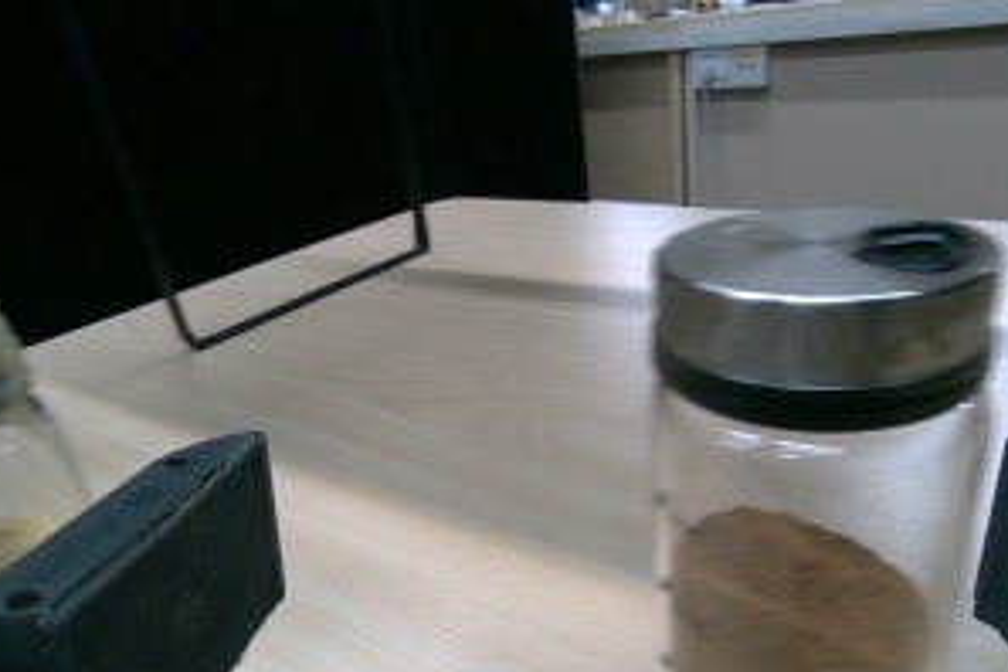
How much is the width of the plastic-wrapped metal lid near <823, 303> in centimetres? Return JSON. Answer: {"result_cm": 4.9}
distance from camera to the plastic-wrapped metal lid near <823, 303> in centimetres? Return JSON. Answer: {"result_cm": 10.3}
